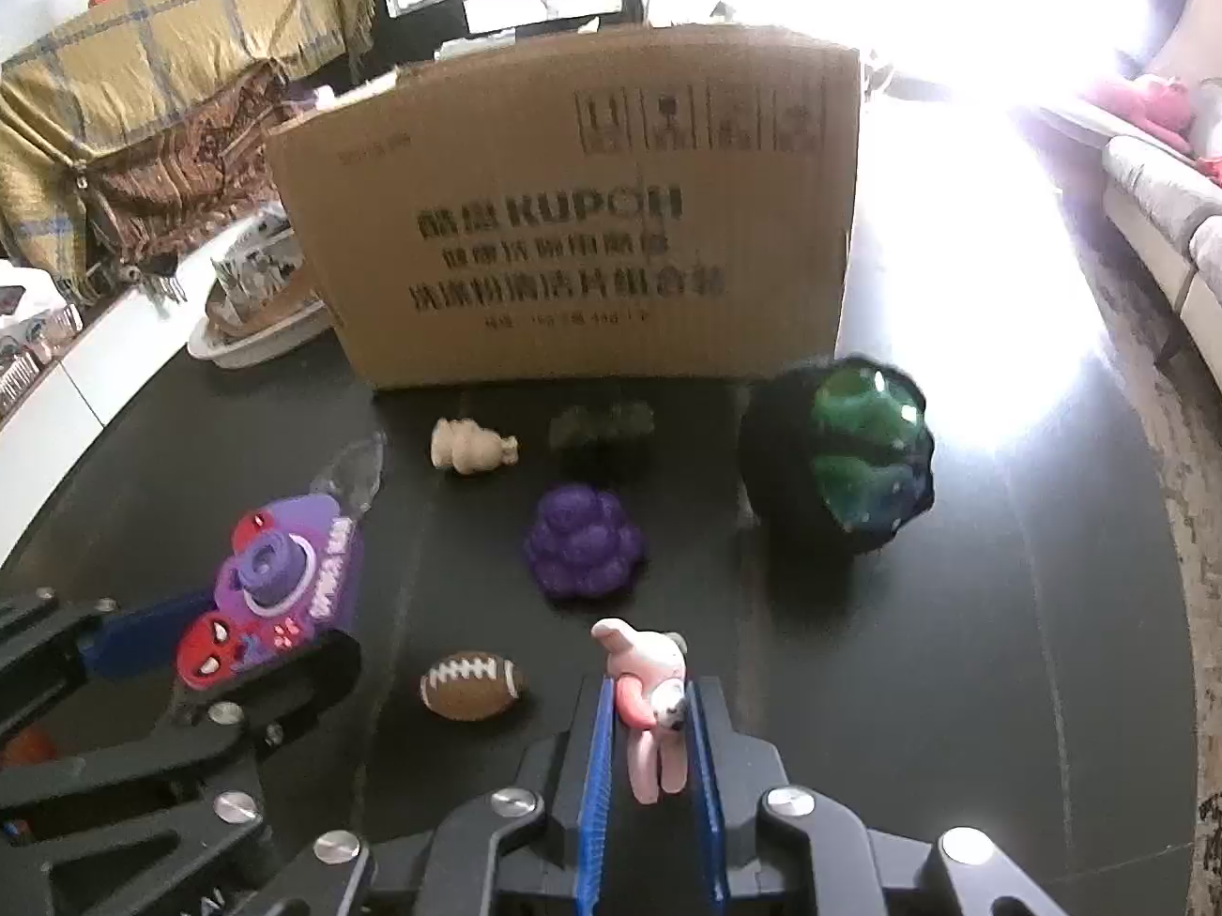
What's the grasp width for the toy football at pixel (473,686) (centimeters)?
I'd estimate 2.1 cm.
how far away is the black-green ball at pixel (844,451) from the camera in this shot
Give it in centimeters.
Estimated at 15.2 cm.
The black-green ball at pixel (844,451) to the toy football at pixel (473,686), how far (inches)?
They're about 4.9 in apart.
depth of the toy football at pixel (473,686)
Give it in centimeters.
It's 15.7 cm away.
